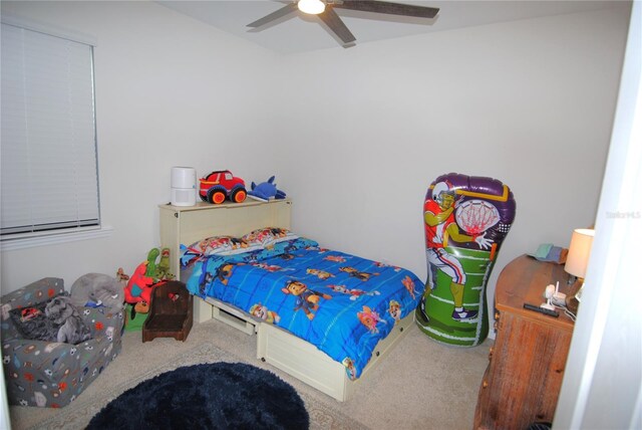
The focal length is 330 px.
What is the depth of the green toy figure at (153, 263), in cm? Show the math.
Opposite edges: (154, 247), (151, 277)
Actual size: about 25.8 cm
Size in the image = sqrt((154 - 151)^2 + (277 - 247)^2) = 30 px
Distance = focal length * actual size / size in the image = 330 * 25.8 / 30 = 283.8 cm
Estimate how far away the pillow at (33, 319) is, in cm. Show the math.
Opposite edges: (12, 325), (56, 325)
Actual size: about 27.9 cm
Size in the image = 56 - 12 = 44 px
Distance = focal length * actual size / size in the image = 330 * 27.9 / 44 = 209.2 cm
